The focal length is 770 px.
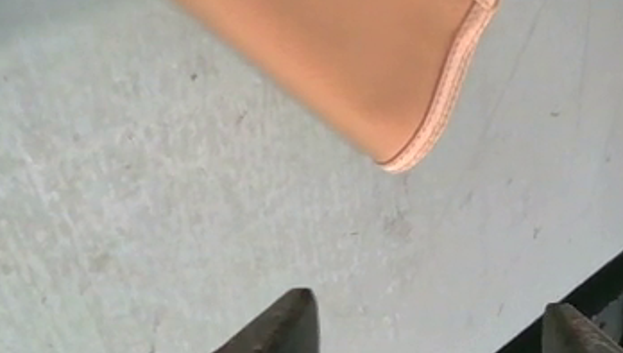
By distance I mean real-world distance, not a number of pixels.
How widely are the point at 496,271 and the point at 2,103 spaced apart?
22.3 centimetres

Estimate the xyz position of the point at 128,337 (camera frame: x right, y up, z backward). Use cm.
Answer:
(-5.1, -4.6, -22.6)

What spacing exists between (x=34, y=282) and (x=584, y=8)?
231 millimetres

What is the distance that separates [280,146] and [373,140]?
0.098 ft

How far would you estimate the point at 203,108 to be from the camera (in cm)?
21.6

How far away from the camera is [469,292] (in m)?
0.33

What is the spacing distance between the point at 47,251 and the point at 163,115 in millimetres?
44

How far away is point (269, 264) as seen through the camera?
25.0 centimetres

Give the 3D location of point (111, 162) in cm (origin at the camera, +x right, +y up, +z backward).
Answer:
(-4.9, 0.3, -20.5)

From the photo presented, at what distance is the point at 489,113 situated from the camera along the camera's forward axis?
11.63 inches

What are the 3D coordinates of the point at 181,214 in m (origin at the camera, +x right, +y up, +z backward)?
(-0.035, -0.011, -0.223)

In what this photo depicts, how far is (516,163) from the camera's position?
318 mm

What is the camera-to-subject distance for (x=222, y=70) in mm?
215

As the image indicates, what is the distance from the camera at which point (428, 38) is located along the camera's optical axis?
24.9 cm

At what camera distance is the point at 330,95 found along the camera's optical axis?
0.23 m

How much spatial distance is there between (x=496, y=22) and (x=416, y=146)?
0.205 ft

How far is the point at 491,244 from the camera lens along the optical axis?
12.90 inches

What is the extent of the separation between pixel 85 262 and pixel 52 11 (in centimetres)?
6.4
